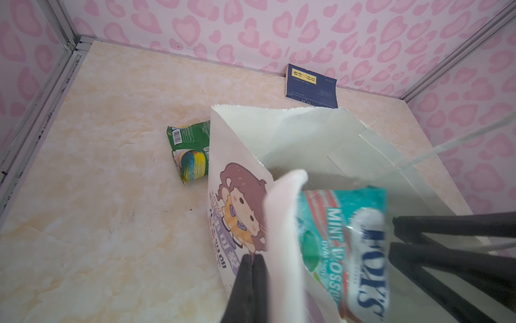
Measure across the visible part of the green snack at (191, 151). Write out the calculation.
Actual size ≈ 11.6 cm
Opposite edges: (188, 126), (196, 178)
Apparent size = sqrt((196 - 188)^2 + (178 - 126)^2) = 53 px
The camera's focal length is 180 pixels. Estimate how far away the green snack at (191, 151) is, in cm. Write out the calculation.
Depth = focal length * actual size / apparent size = 180 * 11.6 / 53 = 39.4 cm
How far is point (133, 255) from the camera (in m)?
0.29
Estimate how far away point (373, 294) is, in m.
0.14
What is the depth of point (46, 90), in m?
0.41
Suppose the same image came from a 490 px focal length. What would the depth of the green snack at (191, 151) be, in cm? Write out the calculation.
Depth = focal length * actual size / apparent size = 490 * 11.6 / 53 = 107.2 cm
